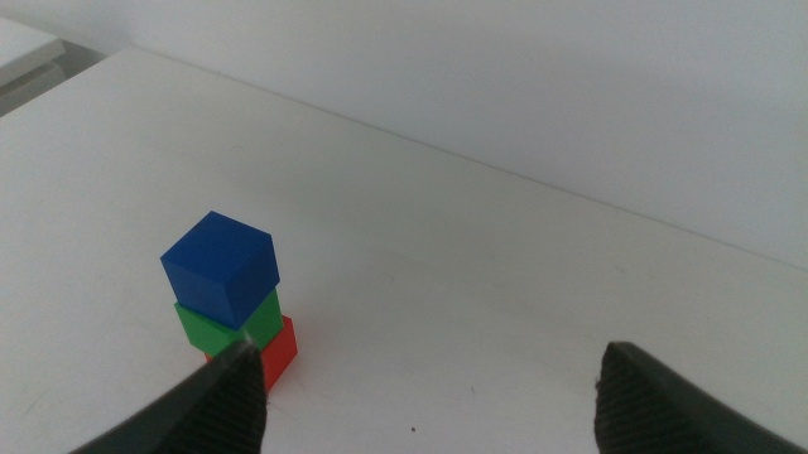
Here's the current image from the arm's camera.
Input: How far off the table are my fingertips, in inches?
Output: 13.2 in.
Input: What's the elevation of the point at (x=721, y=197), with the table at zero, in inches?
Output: 2.0 in.
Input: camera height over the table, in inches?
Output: 17.5 in.
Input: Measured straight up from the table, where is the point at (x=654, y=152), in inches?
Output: 3.1 in.
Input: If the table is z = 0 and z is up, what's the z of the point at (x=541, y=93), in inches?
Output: 4.2 in.
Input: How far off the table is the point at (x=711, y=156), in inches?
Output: 3.7 in.
